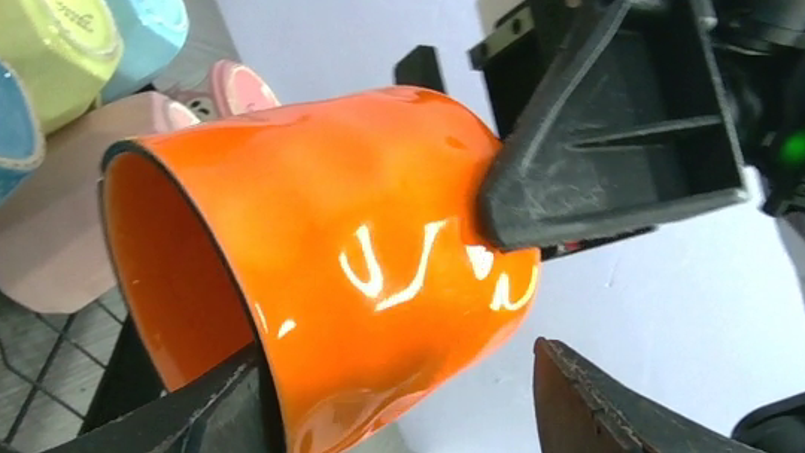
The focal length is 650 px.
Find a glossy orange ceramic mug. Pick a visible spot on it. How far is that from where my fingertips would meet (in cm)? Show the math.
Where the fingertips would meet: pixel (410, 349), depth ≈ 14.9 cm
Glossy orange ceramic mug: pixel (297, 242), depth ≈ 12.3 cm
Ahead = object depth - fingertip depth = 12.3 - 14.9 = -2.6 cm
Right of the fingertips ≈ -2.1 cm
Down from the fingertips ≈ -2.4 cm
Straight-line distance = sqrt(ahead^2 + right^2 + down^2) = sqrt((-2.6)^2 + (-2.1)^2 + (-2.4)^2) = 4.1 cm
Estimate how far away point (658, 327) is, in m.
0.768
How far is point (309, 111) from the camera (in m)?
0.150
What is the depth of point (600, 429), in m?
0.090
